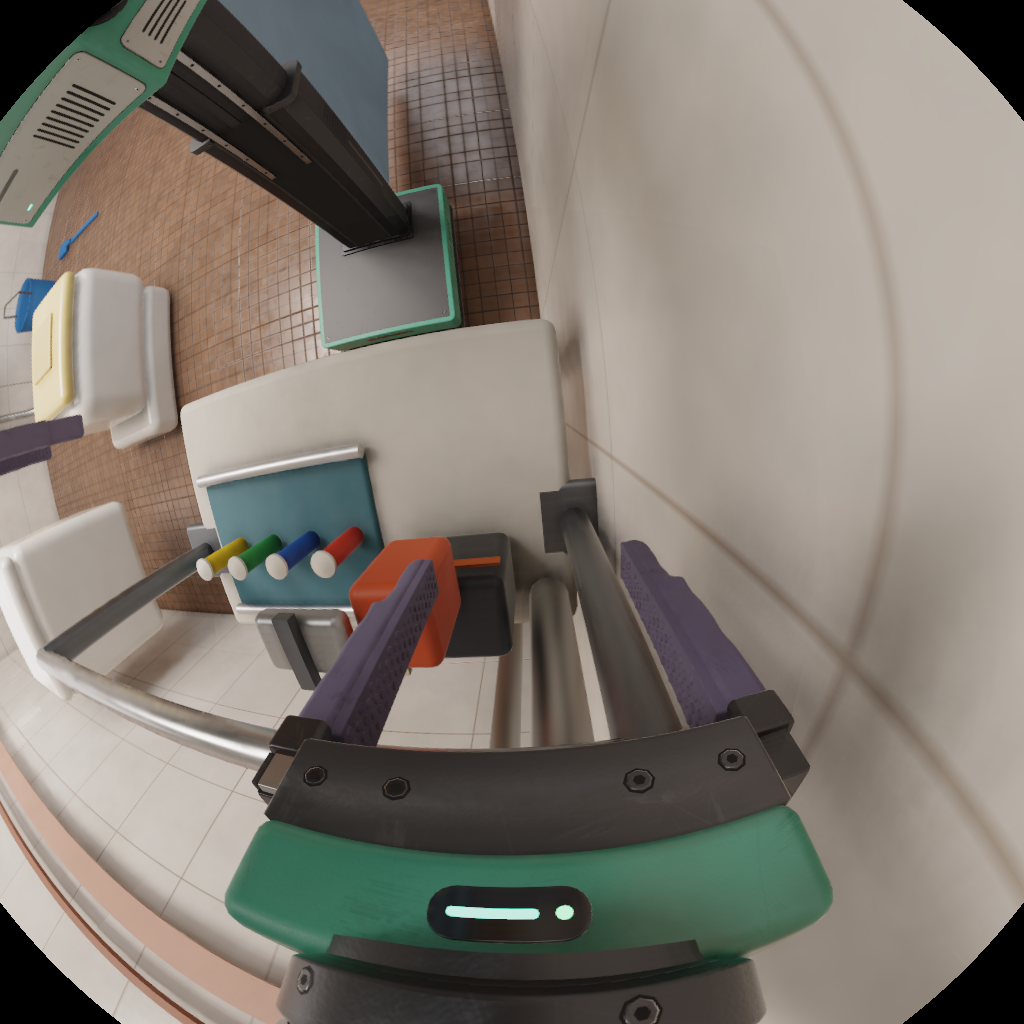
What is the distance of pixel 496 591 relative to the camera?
35.7 centimetres

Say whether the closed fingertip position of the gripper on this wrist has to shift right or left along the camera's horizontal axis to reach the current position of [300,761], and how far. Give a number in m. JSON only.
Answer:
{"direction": "left", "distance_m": 0.044}

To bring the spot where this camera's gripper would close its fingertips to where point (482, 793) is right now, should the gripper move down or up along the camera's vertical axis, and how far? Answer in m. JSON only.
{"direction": "down", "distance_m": 0.017}

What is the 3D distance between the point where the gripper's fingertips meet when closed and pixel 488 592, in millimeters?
199

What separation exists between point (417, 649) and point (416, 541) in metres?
0.10

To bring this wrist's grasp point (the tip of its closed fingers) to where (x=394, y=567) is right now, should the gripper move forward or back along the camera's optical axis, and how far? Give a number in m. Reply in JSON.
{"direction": "forward", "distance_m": 0.104}

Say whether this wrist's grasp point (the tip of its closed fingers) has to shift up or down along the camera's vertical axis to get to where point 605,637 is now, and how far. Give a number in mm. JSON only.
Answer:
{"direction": "down", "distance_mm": 52}

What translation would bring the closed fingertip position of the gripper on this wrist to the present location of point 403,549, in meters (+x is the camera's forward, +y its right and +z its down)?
(0.137, -0.094, 0.006)

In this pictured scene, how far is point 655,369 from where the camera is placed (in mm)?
197

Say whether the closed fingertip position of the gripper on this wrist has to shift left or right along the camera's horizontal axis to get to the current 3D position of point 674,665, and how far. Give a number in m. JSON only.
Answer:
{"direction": "right", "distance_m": 0.038}

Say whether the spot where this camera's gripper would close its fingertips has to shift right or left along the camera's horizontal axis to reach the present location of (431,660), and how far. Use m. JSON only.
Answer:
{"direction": "left", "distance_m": 0.063}

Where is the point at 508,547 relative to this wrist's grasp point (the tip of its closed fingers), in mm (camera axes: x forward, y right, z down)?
(286, -11, 17)

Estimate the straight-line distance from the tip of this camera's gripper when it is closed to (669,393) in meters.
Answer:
0.11

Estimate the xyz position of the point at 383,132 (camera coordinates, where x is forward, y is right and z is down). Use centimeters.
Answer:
(77.1, -41.4, -122.2)

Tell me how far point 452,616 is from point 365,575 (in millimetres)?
81

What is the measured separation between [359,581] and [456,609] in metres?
0.10

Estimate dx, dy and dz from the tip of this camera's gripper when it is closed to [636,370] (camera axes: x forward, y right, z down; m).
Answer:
(0.067, 0.075, -0.117)

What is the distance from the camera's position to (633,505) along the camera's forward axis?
289 mm

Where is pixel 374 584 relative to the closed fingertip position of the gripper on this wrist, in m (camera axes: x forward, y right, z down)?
(0.081, -0.099, 0.024)

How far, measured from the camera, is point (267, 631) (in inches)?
9.03
